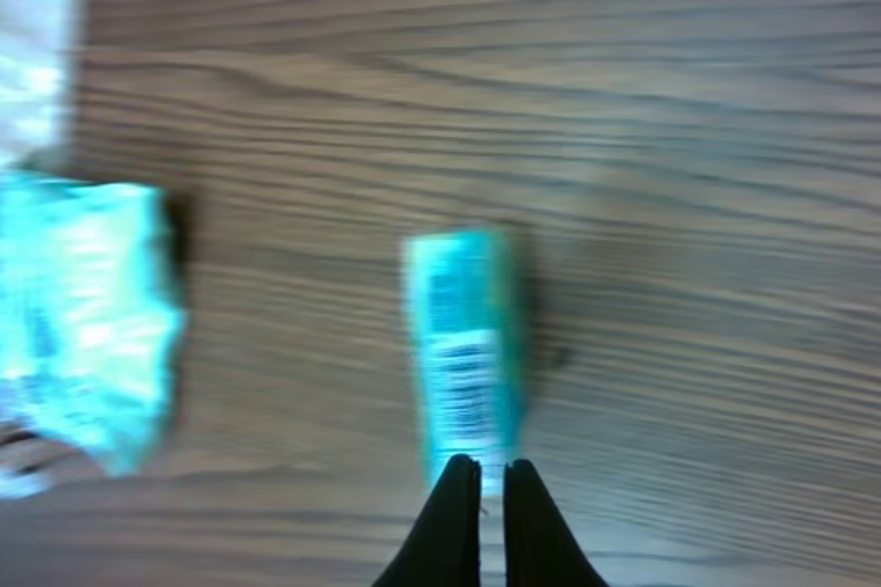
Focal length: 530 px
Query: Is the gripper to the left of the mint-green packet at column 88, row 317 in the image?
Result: no
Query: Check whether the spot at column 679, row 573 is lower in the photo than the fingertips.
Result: yes
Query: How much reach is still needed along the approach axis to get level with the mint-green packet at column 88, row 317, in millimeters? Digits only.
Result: 103
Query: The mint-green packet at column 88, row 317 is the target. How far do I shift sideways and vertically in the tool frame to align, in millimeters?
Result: 159 to the left, 20 down
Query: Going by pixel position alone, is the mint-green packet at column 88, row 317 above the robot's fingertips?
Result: yes
